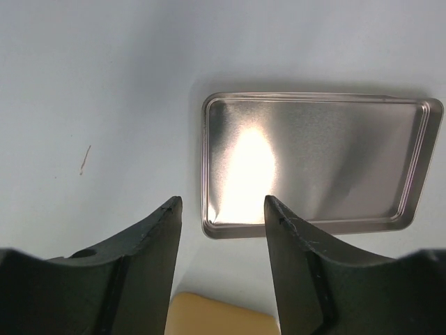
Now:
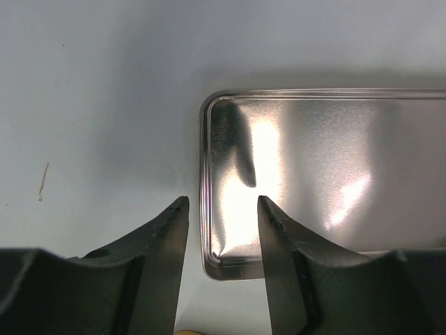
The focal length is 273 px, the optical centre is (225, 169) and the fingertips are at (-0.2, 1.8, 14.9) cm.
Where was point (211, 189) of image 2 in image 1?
[209, 169]
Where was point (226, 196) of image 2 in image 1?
[222, 174]
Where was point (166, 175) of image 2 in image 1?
[176, 156]
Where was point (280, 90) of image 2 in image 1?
[267, 93]
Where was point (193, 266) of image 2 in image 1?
[192, 231]
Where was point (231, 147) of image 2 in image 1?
[226, 137]
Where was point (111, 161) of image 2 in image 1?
[136, 144]
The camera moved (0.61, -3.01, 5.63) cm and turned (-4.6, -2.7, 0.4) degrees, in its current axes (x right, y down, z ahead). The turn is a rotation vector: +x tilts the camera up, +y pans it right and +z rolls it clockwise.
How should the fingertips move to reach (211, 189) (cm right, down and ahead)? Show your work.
In image 1: (209, 169)
Lens distortion: small
Corrected for the turn = (209, 169) rotated by (4.6, 2.7, -0.4) degrees = (222, 147)
Shift in y = 147 - 189 = -42 px
Pixels from centre = 147 - 169 = -22 px
Depth = (focal length × move down - pixels from centre × move ahead) / shift = (273 × (-3.01) - (-22) × 5.63) / (-42) = (-821.73 - (-123.86)) / (-42) = -697.87 / (-42) = 16.6 cm
Right of the camera = (x - centre x) × depth / focal length = (211 - 225) × 16.6 / 273 = -0.9 cm
Down from the camera = (y - centre y) × depth / focal length = (189 - 169) × 16.6 / 273 = 1.2 cm
From the fingertips = (right, down, depth) - fingertips = (-0.9, 1.2, 16.6) - (-0.2, 1.8, 14.9) = (-0.7, -0.6, 1.7) cm
Between the fingers? maybe
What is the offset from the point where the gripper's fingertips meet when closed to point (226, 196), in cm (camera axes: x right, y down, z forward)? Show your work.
In image 1: (222, 174)
Lens distortion: small
Corrected for the turn = (222, 174) rotated by (4.6, 2.7, -0.4) degrees = (235, 152)
Shift in y = 152 - 196 = -44 px
Pixels from centre = 152 - 169 = -17 px
Depth = (focal length × move down - pixels from centre × move ahead) / shift = (273 × (-3.01) - (-17) × 5.63) / (-44) = (-821.73 - (-95.71)) / (-44) = -726.02 / (-44) = 16.5 cm
Right of the camera = (x - centre x) × depth / focal length = (226 - 225) × 16.5 / 273 = 0.1 cm
Down from the camera = (y - centre y) × depth / focal length = (196 - 169) × 16.5 / 273 = 1.6 cm
From the fingertips = (right, down, depth) - fingertips = (0.1, 1.6, 16.5) - (-0.2, 1.8, 14.9) = (0.3, -0.2, 1.6) cm
Between the fingers? maybe
